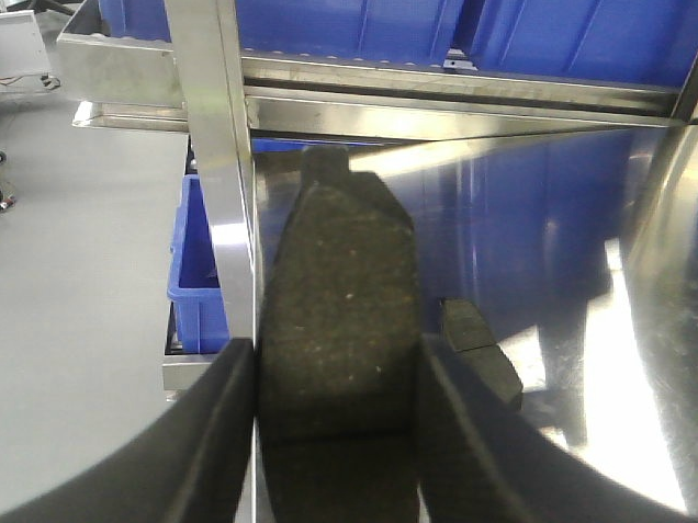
Query: Depth reading at the small blue crate near (195, 273)?
A. 971 millimetres
B. 497 millimetres
C. 254 millimetres
D. 1900 millimetres
Result: A
Query: The surface at (46, 413) and the surface at (486, 242): which of them is farther from the lens?
A. the surface at (46, 413)
B. the surface at (486, 242)
Result: A
Query: From where this photo was taken, how far away is the surface at (551, 442)?
A. 39 millimetres
B. 83 millimetres
C. 8 millimetres
D. 18 millimetres
Result: B
Query: what depth is the surface at (671, 42) at
A. 720 millimetres
B. 1055 millimetres
Result: A
Query: Has the surface at (293, 476) got more than 70 millimetres of space between it and the camera?
A. Yes
B. No
Result: A
Query: Say how far the surface at (293, 476) is from the small blue crate near (195, 273).
A. 897 millimetres
B. 1313 millimetres
C. 613 millimetres
Result: A
Query: For this photo, is the surface at (122, 374) or the surface at (474, 462) closer to the camera?
A. the surface at (474, 462)
B. the surface at (122, 374)
Result: A
